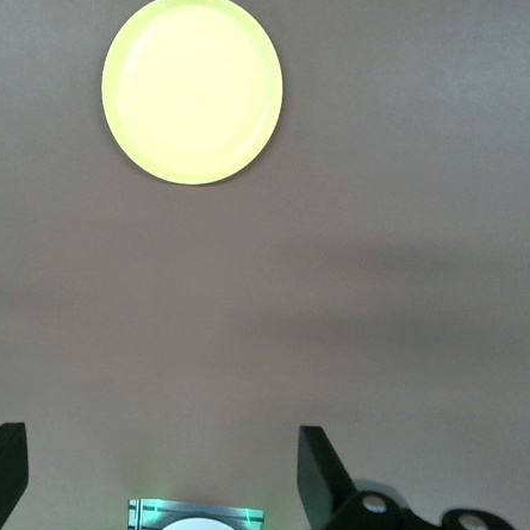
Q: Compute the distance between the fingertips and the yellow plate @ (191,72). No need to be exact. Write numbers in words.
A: Forty-one centimetres
